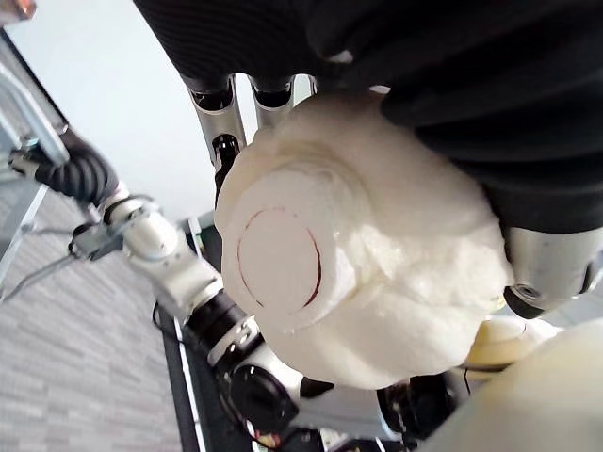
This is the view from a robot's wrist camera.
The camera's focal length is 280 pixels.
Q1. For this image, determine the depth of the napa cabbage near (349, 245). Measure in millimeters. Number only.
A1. 72

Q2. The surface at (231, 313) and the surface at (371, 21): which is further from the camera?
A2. surface at (231, 313)

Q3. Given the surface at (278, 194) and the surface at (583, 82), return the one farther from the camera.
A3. surface at (278, 194)

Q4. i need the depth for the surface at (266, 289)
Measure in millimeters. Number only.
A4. 88

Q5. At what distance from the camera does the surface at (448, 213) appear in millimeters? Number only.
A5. 70

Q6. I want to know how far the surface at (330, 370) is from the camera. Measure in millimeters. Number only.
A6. 88

